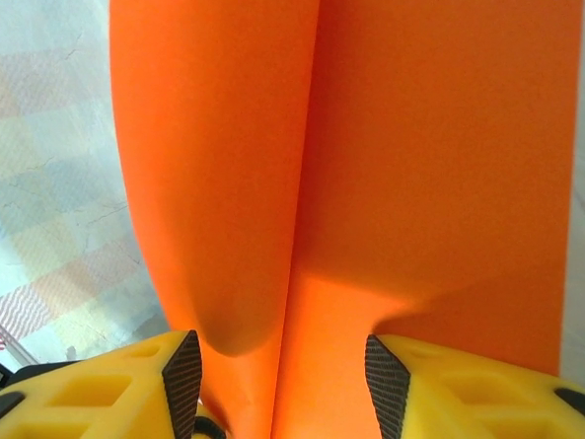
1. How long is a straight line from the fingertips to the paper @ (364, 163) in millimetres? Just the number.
50
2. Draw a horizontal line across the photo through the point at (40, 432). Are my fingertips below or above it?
above
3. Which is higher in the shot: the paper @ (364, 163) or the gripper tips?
the paper @ (364, 163)
